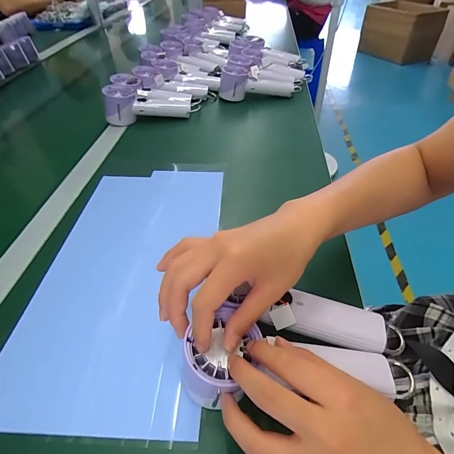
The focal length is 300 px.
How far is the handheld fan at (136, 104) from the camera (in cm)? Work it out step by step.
Opposite edges: (104, 106), (199, 106)
Real size ≈ 20.4 cm
Size in pixels = 199 − 104 = 95 px
Depth = focal length × real size / size in pixels = 300 × 20.4 / 95 = 64.4 cm
